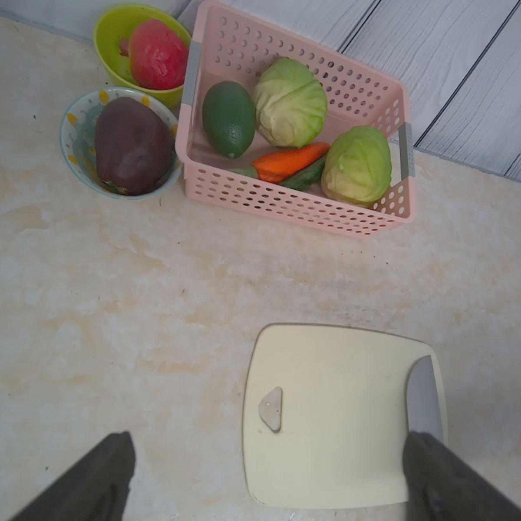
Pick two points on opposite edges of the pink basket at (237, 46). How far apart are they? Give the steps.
Real span ≈ 21.8 cm
Opposite edges: (281, 220), (322, 46)
Apparent span = √((322 − 281)² + (220 − 46)²) = 179 px
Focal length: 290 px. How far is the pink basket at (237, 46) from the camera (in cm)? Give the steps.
Depth = focal length × real span / apparent span = 290 × 21.8 / 179 = 35.3 cm
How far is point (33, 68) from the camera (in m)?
0.340
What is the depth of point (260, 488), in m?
0.314
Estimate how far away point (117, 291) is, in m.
0.314
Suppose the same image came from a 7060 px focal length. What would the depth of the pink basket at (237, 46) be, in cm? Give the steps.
Depth = focal length × real span / apparent span = 7060 × 21.8 / 179 = 859.8 cm
